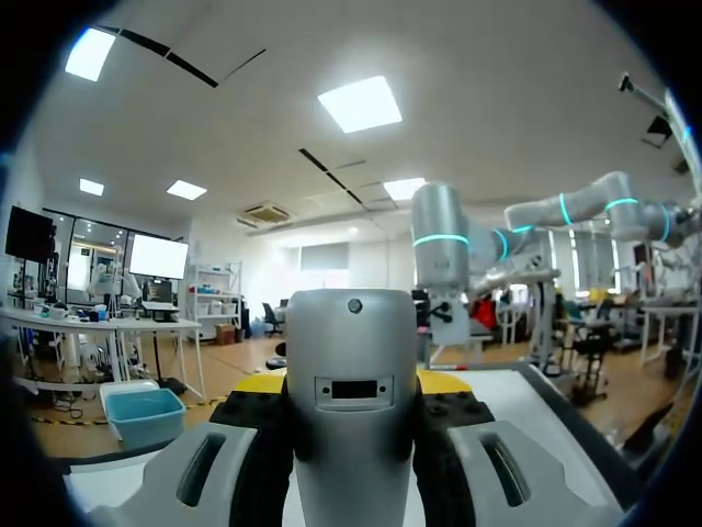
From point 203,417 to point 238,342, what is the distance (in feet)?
10.25

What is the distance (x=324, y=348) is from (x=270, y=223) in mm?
5213

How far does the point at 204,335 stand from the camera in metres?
3.69

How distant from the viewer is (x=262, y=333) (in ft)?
16.83

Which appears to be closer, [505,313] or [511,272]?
[511,272]

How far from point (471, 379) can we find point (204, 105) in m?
2.62

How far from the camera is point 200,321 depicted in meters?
3.77

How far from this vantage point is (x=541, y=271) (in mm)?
1519

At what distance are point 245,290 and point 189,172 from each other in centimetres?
318.2

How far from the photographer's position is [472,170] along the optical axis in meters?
2.65

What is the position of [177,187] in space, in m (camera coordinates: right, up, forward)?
(-2.771, 1.308, 2.626)

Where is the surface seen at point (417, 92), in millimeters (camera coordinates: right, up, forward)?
(514, 1509, 1483)

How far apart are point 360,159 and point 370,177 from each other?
0.47 m

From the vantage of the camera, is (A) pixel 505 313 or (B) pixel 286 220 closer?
(A) pixel 505 313

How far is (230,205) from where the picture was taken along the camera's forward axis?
12.060 ft

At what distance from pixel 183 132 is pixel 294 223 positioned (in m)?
3.31

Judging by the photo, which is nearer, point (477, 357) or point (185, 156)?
point (477, 357)

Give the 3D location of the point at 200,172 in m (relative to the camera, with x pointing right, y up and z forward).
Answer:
(-2.136, 1.352, 2.442)

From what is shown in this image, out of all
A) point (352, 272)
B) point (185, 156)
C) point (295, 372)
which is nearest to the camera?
point (295, 372)

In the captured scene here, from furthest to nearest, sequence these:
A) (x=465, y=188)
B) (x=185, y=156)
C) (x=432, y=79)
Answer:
1. (x=465, y=188)
2. (x=185, y=156)
3. (x=432, y=79)

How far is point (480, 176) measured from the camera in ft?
9.00

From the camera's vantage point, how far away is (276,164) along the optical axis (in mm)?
2571

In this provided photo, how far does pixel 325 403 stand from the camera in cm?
7.0
